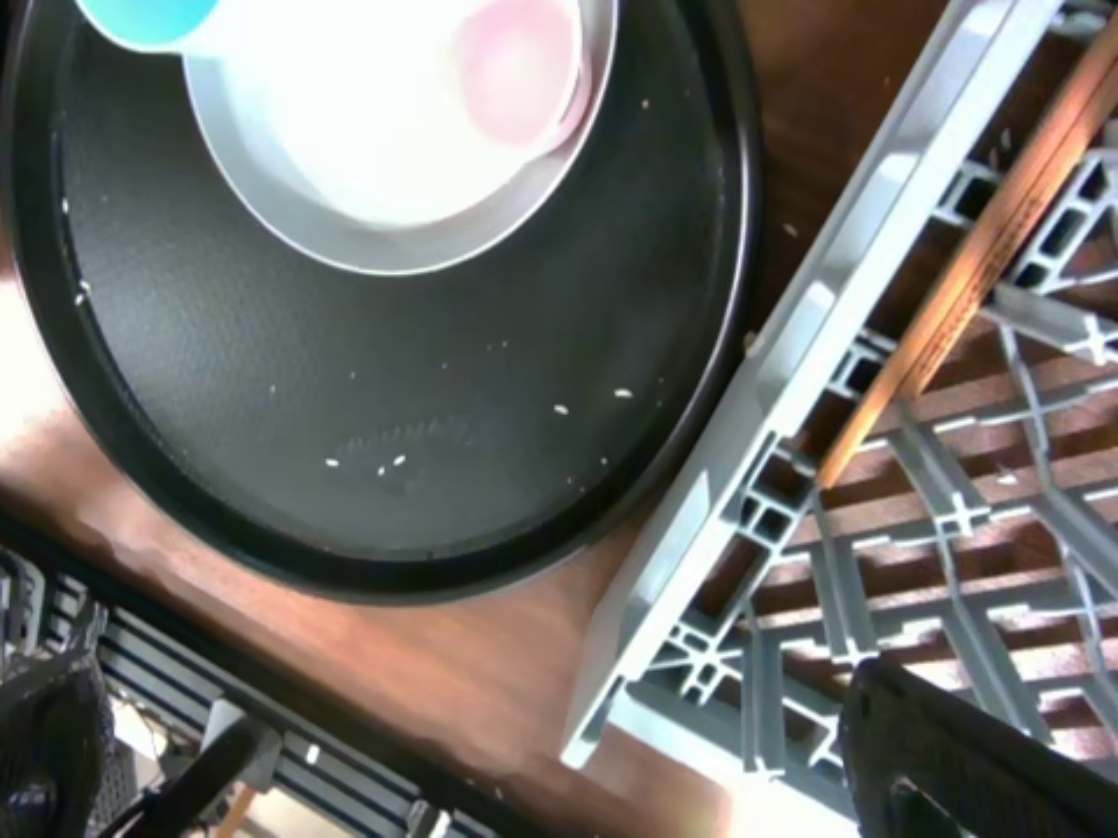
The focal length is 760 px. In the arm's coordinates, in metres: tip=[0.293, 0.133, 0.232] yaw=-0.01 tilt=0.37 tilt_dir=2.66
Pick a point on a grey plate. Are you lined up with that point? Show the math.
Grey plate: pixel (359, 247)
Spot straight below the gripper: (654, 358)
Gap right in the image ≈ -0.129 m
Gap up in the image ≈ 0.043 m
Image right, in the arm's axes = (cos(yaw), sin(yaw)) = (cos(-0.01), sin(-0.01)) = (1.000, -0.010)
Image up, in the arm's axes = (-sin(yaw), cos(yaw)) = (0.010, 1.000)
Move = gap right * image right + gap up * image up = -0.129 * (1.000, -0.010) + 0.043 * (0.010, 1.000) = (-0.129, 0.044) m
Target = tip + move = (0.293, 0.133) + (-0.129, 0.044) = (0.164, 0.177) m
Distance to move = sqrt((-0.129)^2 + 0.044^2) = 0.136 m
Lined up (within 0.02 m)? 0.136 >= 0.02, so no
